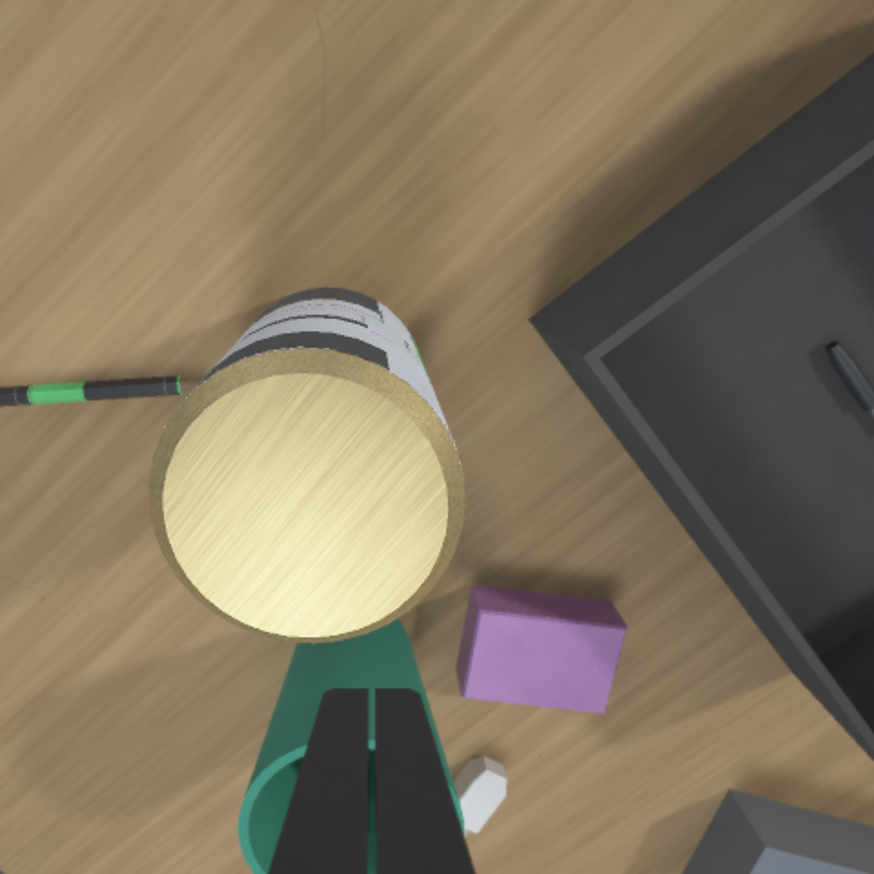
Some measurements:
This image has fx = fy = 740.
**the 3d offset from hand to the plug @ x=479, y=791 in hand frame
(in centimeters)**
Right 4.6 cm; down 17.2 cm; forward 15.7 cm

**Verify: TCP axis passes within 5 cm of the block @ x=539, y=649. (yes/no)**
No

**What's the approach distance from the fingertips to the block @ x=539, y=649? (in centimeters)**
15.3 cm

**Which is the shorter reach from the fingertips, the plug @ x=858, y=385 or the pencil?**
The pencil

